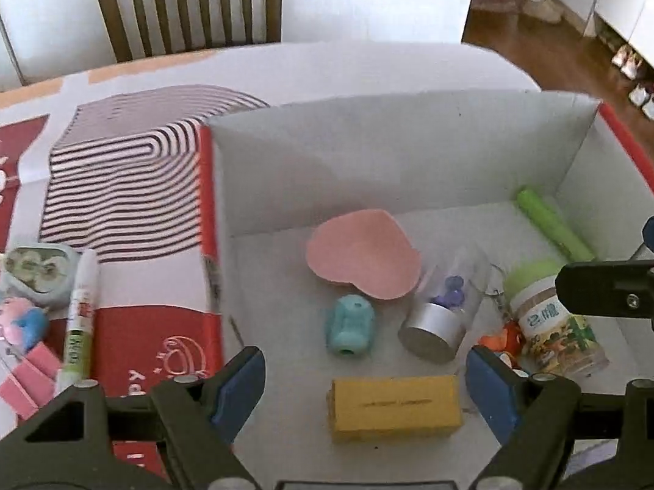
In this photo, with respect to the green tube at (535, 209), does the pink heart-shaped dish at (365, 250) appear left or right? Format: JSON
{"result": "left"}
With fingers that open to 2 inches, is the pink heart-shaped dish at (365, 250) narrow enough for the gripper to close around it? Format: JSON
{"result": false}
